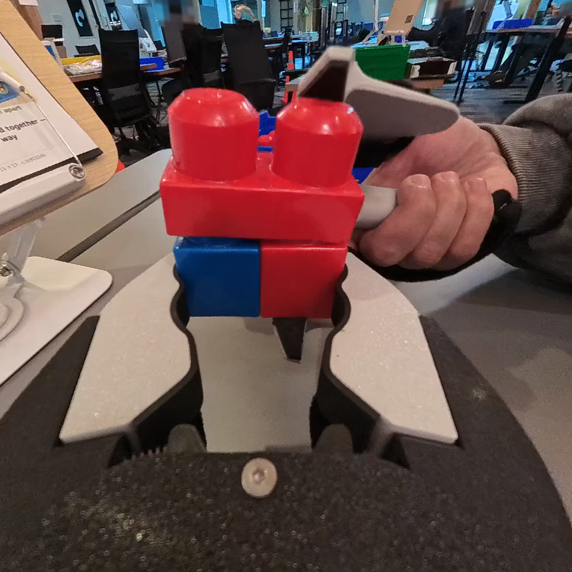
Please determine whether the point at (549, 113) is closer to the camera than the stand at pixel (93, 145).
yes
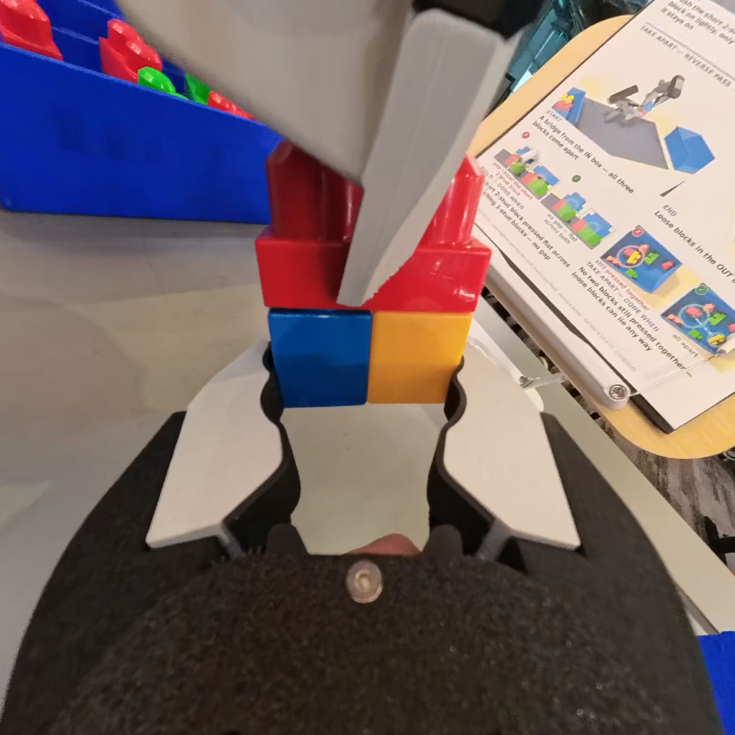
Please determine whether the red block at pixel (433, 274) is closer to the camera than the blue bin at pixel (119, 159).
yes
